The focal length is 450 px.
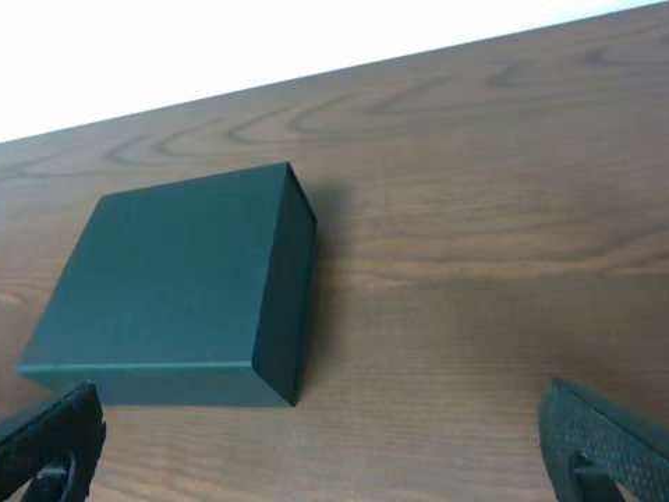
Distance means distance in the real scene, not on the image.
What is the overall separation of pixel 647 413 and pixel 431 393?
128mm

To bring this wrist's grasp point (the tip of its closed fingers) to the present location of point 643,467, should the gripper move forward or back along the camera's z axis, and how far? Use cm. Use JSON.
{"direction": "back", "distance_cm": 2.8}

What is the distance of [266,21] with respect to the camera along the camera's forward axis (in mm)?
589

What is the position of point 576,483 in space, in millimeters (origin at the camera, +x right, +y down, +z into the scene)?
(43, 41, 82)

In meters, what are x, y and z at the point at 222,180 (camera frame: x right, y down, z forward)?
(-0.099, -0.062, 0.393)

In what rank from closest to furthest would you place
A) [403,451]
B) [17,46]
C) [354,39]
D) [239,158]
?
[403,451] < [239,158] < [354,39] < [17,46]

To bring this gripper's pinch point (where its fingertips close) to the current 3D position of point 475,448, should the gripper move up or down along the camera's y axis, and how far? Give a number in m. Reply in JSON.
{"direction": "down", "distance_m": 0.092}

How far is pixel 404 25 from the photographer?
0.57m

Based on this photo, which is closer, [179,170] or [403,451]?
[403,451]

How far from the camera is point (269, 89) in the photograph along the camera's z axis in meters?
0.63

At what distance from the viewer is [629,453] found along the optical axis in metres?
0.07

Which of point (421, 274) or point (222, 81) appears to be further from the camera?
point (222, 81)

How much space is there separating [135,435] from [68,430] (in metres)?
0.32

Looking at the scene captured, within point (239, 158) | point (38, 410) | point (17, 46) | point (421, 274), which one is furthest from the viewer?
point (17, 46)

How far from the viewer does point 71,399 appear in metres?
0.09

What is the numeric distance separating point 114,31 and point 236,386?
56.9 cm

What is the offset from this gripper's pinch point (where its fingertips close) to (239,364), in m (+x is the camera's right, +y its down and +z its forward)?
(-0.055, 0.037, 0.187)

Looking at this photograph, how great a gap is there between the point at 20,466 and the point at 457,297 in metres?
0.32

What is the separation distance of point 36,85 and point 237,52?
0.36 metres

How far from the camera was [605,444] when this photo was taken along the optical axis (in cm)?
7.4

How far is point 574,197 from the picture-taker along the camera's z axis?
0.39 metres

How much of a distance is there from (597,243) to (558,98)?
183 millimetres

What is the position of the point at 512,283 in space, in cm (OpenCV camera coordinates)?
(13.6, 2.5, 35.4)

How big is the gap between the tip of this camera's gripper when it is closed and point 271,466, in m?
0.26

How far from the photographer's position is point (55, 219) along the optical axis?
0.59 m

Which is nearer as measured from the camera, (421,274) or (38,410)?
(38,410)

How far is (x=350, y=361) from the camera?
35.2cm
